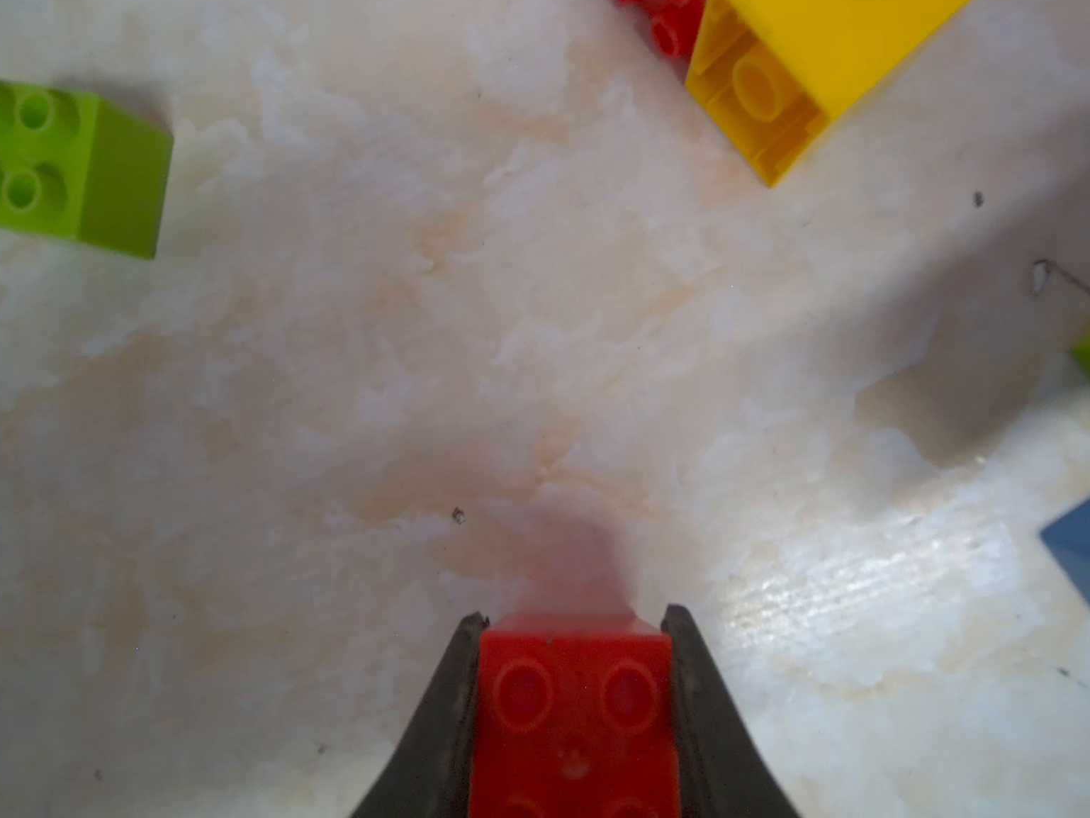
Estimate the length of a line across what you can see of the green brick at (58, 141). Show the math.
True span: about 3.0 cm
Edge pixels: (41, 233), (69, 91)
Span in pixels = sqrt((69 - 41)^2 + (233 - 91)^2) = 145 px
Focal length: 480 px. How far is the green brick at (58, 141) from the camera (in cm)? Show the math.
Depth = focal length * true span / span in pixels = 480 * 3.0 / 145 = 9.9 cm
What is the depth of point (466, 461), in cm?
11.7
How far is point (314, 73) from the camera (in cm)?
12.0
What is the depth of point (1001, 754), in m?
0.106
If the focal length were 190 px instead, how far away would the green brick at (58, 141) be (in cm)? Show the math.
Depth = focal length * true span / span in pixels = 190 * 3.0 / 145 = 3.9 cm
